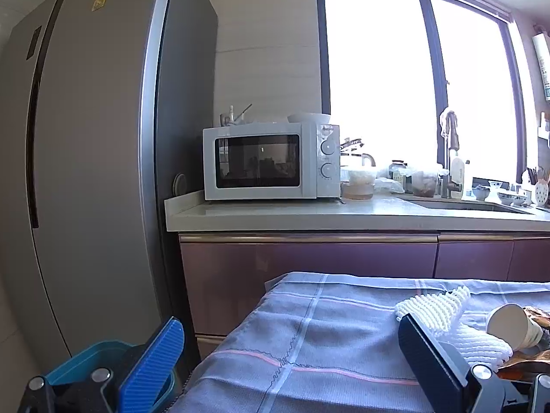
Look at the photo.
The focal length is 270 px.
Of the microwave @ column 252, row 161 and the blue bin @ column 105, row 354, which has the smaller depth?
The blue bin
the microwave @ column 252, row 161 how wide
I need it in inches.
9.6 inches
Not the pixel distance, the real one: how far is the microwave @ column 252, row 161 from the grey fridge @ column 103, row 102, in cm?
50.0 centimetres
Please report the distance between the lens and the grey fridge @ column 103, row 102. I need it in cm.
48.7 centimetres
